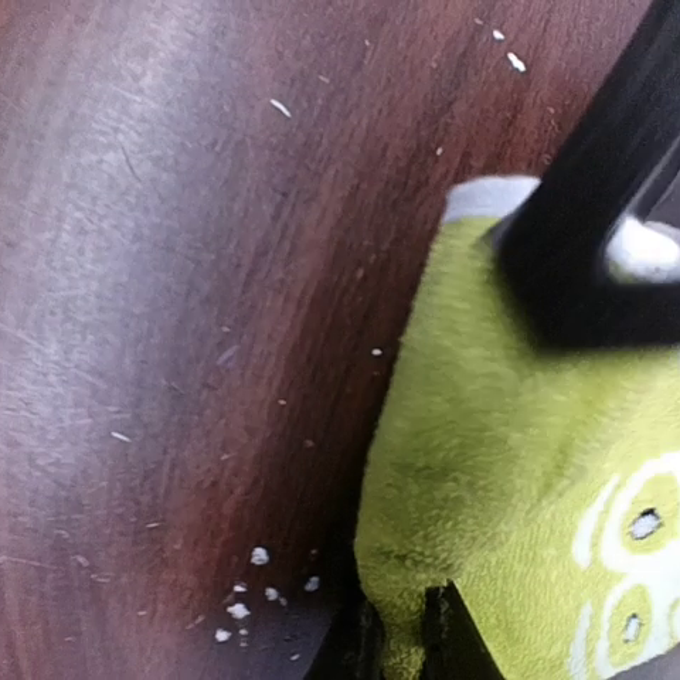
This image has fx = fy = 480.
In your own frame, how far and which ways do you need to move to touch the yellow patterned cloth towel at (609,502)? [cm] Right: 5.1 cm / up: 0.8 cm / forward: 1.8 cm
